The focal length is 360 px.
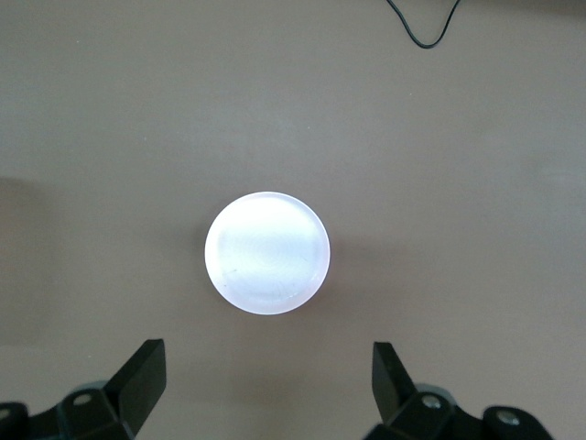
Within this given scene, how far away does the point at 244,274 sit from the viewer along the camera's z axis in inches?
21.34

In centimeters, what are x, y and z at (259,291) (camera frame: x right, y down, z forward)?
(-5.5, 10.6, 54.5)

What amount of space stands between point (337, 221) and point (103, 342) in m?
0.411

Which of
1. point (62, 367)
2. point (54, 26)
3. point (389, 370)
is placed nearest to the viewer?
point (389, 370)

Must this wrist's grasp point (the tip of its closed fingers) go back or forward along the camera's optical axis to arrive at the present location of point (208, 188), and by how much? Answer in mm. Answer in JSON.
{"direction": "forward", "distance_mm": 365}

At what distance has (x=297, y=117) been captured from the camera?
1.713 feet

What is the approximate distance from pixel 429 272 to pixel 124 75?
54.3 centimetres

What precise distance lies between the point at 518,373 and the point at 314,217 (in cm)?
42.9

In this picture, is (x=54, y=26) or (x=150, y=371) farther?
(x=54, y=26)

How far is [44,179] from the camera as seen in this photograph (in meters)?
0.519

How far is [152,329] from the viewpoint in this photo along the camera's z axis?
21.65 inches

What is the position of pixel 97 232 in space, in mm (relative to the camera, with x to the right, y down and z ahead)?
(-298, 16, 530)

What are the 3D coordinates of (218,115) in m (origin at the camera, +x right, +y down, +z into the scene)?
(-0.113, -0.155, 0.518)

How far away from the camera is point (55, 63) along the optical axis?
502 millimetres

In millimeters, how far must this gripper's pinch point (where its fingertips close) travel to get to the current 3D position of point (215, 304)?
407

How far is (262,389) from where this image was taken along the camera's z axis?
0.567 meters

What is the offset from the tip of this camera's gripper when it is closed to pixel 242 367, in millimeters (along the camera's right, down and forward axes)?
(-74, 171, 398)

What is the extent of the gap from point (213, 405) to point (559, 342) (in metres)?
0.573

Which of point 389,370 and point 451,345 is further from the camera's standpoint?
point 451,345

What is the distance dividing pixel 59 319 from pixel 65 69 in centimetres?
37.3

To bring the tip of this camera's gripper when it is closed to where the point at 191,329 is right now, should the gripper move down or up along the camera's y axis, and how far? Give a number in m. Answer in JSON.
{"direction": "down", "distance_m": 0.109}

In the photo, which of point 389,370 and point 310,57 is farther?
point 310,57

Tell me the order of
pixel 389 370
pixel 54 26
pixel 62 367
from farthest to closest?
pixel 62 367 → pixel 54 26 → pixel 389 370

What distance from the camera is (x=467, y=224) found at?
0.549 metres

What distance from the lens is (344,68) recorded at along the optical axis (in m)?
0.517

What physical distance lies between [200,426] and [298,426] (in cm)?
15.9

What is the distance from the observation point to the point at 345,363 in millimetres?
567
